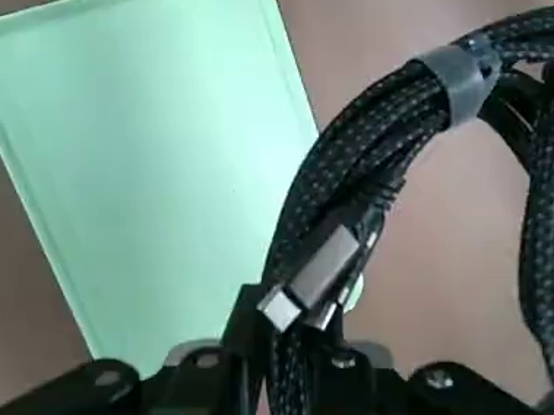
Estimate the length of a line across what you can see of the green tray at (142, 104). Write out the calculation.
Actual size ≈ 27.1 cm
Edge pixels: (28, 216), (303, 90)
Size in pixels = √((303 − 28)² + (216 − 90)²) = 302 px
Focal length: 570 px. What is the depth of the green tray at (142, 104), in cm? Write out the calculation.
Depth = focal length × actual size ÷ size in pixels = 570 × 27.1 ÷ 302 = 51.1 cm
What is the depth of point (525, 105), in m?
0.166
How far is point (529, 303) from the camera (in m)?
0.176
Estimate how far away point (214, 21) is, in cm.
52.6
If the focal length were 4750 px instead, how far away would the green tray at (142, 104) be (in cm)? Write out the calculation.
Depth = focal length × actual size ÷ size in pixels = 4750 × 27.1 ÷ 302 = 426.2 cm
